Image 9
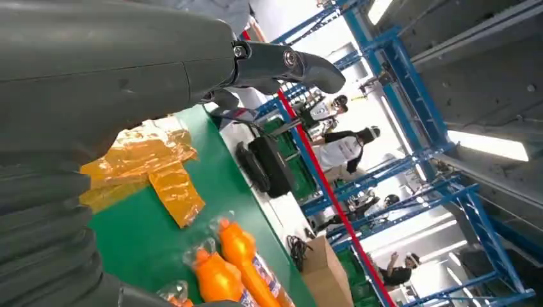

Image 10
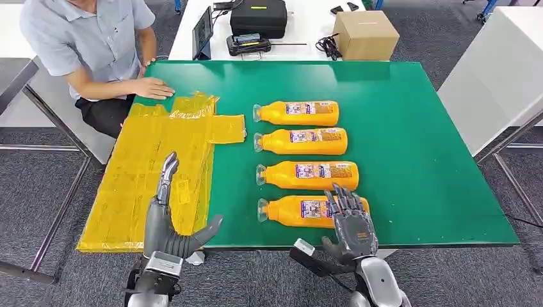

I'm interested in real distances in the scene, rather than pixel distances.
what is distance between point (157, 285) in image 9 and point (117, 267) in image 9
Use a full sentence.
distance from point (157, 285) in image 9 to point (117, 267) in image 9 is roughly 3 inches
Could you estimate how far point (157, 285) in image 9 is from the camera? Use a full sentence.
The image puts point (157, 285) in image 9 at a depth of 16 inches.
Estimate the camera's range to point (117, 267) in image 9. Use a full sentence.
The z-distance from the camera to point (117, 267) in image 9 is 14 inches.
